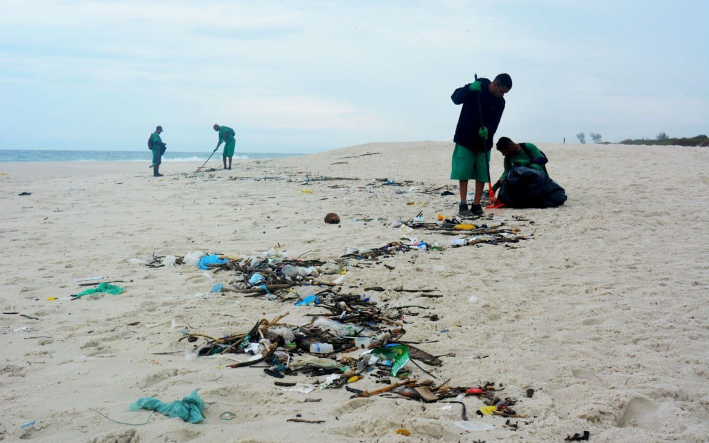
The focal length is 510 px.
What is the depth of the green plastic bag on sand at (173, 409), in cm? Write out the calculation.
Endpoints: (129, 407), (205, 407)
Real size ≈ 30.3 cm
Size in the image = 205 − 129 = 76 px
Distance from the camera = focal length × real size ÷ size in the image = 510 × 30.3 ÷ 76 = 203.3 cm
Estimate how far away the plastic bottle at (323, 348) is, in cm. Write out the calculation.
Endpoints: (309, 348), (333, 348)
Real size ≈ 12.8 cm
Size in the image = 333 − 309 = 24 px
Distance from the camera = focal length × real size ÷ size in the image = 510 × 12.8 ÷ 24 = 272.0 cm
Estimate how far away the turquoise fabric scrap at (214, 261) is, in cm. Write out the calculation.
Endpoints: (198, 267), (226, 258)
Real size ≈ 25.7 cm
Size in the image = √((226 − 198)² + (267 − 258)²) = 29 px
Distance from the camera = focal length × real size ÷ size in the image = 510 × 25.7 ÷ 29 = 452.0 cm
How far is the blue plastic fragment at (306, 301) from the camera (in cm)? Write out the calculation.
Endpoints: (295, 304), (318, 298)
Real size ≈ 16.4 cm
Size in the image = √((318 − 295)² + (304 − 298)²) = 24 px
Distance from the camera = focal length × real size ÷ size in the image = 510 × 16.4 ÷ 24 = 348.5 cm
